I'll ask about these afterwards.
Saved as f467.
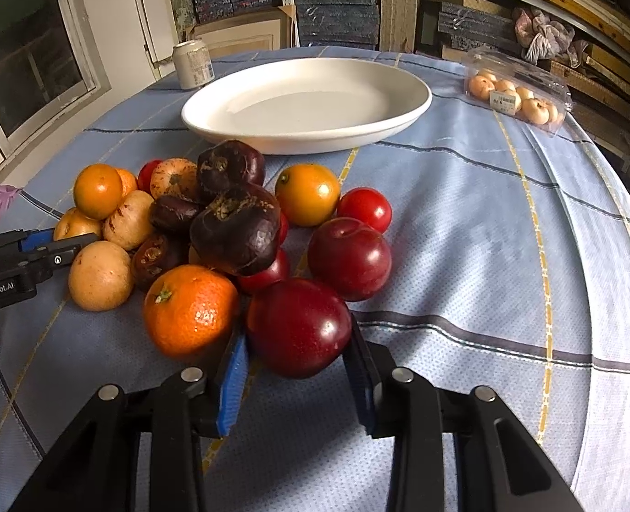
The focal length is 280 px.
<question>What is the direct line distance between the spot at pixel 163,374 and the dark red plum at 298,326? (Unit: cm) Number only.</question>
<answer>8.3</answer>
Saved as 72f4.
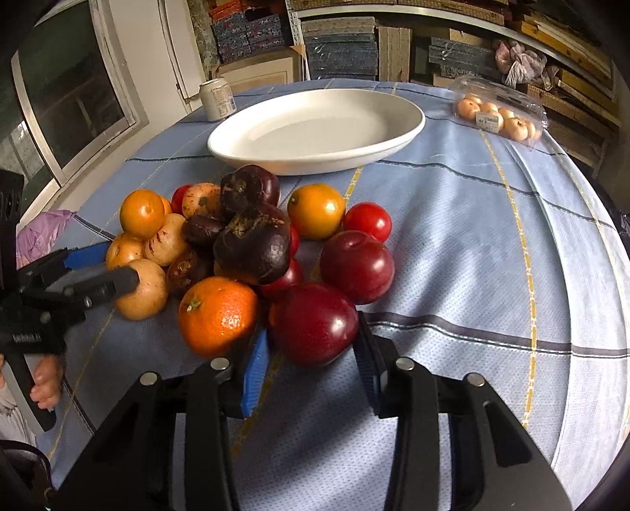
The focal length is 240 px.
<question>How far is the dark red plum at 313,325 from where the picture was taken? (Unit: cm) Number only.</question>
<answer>9.6</answer>
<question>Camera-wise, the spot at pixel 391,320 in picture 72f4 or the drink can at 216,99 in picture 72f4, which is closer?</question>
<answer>spot at pixel 391,320 in picture 72f4</answer>
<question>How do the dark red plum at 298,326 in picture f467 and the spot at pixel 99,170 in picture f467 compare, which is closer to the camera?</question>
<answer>dark red plum at 298,326 in picture f467</answer>
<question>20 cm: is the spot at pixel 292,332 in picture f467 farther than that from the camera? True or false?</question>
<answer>False.</answer>
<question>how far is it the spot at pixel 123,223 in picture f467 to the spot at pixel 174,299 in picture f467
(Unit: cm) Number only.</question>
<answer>8.6</answer>
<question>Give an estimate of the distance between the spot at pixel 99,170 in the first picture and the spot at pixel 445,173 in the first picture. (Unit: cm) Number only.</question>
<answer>24.5</answer>
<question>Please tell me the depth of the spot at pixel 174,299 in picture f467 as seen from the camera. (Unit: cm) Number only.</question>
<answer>10.3</answer>
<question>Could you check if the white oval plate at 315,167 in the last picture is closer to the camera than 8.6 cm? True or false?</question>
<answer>False.</answer>
